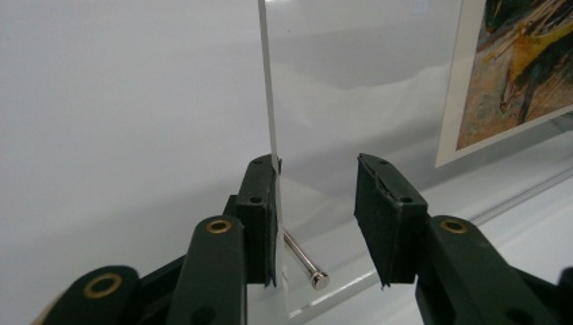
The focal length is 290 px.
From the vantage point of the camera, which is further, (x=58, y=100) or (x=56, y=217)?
(x=58, y=100)

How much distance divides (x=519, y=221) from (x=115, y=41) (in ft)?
1.107

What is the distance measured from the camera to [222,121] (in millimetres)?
209

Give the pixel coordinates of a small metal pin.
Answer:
(307, 262)

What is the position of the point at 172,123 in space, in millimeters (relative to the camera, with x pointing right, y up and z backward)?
(-78, 27, -200)

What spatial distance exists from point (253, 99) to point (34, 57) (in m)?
0.164

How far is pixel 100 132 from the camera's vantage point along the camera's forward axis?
18.7 centimetres

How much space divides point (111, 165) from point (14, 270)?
6.5cm

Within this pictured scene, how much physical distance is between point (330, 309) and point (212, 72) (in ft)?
0.630

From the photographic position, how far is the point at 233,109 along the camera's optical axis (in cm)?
21.8

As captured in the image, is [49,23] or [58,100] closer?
[58,100]

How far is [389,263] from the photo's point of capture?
0.079 m

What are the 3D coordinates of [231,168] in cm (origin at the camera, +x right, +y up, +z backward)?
(-3.5, -0.4, -18.7)

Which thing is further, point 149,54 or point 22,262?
point 149,54

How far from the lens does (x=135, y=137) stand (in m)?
0.189

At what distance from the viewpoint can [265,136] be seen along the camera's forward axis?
0.679 ft

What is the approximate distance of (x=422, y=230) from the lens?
75 mm

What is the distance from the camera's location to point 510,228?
0.197 m
